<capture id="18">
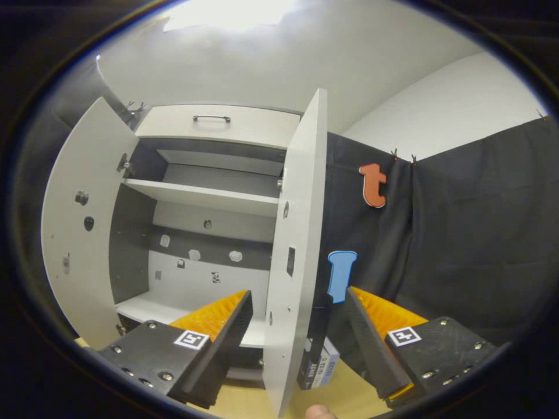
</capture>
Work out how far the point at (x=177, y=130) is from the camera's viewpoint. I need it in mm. 430 millimeters.
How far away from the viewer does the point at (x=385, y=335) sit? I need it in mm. 63 millimeters.
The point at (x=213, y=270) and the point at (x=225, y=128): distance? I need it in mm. 566 millimeters.
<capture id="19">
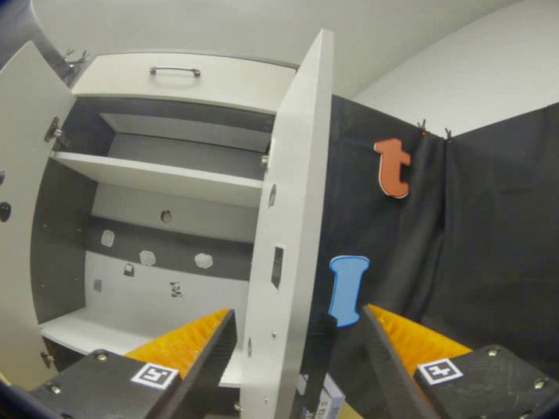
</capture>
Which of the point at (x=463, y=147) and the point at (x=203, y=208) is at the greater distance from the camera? The point at (x=463, y=147).
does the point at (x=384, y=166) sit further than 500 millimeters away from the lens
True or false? True.
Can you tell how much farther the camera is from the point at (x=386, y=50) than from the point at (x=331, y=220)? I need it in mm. 566 millimeters.
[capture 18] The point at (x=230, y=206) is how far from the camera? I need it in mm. 609 millimeters.
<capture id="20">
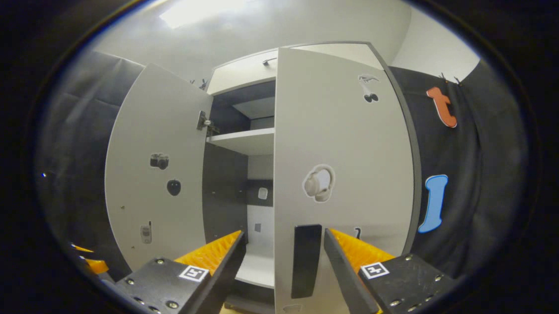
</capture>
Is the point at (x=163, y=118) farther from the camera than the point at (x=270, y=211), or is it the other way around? The point at (x=270, y=211).
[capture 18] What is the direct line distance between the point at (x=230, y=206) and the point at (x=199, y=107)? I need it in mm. 382 millimeters.
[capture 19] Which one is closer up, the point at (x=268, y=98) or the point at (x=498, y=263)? The point at (x=268, y=98).
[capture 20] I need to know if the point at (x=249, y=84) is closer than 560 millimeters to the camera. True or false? True.
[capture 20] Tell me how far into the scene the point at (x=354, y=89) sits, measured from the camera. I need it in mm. 229 millimeters.
